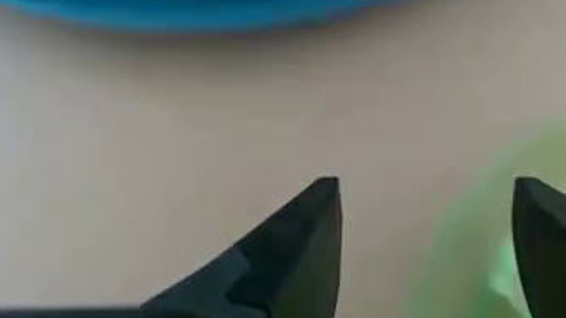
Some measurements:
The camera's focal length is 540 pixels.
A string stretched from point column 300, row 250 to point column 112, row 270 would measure 10.0 cm.
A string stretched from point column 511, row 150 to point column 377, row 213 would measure 4.3 cm.
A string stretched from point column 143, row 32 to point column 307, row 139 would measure 6.4 cm.
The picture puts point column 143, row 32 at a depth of 17.7 cm.
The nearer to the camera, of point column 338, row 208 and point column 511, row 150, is point column 338, row 208.
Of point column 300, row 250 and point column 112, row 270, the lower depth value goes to point column 300, row 250.
